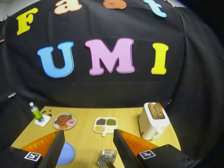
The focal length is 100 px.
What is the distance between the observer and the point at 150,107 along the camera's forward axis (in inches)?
22.34

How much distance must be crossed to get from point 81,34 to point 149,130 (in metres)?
0.823

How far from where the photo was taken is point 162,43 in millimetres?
689

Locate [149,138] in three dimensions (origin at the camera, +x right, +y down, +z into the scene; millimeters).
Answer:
(238, 334, 462)

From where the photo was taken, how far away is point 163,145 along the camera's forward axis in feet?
1.445

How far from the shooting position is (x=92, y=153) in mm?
409

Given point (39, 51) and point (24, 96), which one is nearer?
point (39, 51)

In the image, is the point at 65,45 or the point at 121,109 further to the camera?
the point at 121,109

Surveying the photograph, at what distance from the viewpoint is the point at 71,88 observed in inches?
31.82

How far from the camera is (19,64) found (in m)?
0.670

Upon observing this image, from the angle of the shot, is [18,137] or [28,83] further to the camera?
[28,83]

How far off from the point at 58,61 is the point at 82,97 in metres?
0.420

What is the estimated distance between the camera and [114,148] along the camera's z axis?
0.456 m

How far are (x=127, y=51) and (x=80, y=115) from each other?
68.0 centimetres

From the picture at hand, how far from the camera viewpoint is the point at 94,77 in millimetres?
782

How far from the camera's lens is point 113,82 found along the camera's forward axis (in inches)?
31.79

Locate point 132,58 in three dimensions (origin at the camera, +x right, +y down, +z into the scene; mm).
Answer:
(161, -220, 735)

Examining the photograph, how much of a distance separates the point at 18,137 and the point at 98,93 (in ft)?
2.652

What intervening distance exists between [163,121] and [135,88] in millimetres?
436

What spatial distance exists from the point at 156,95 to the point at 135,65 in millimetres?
390

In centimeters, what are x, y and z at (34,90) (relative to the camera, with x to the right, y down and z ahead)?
(-78.7, 5.9, 80.0)
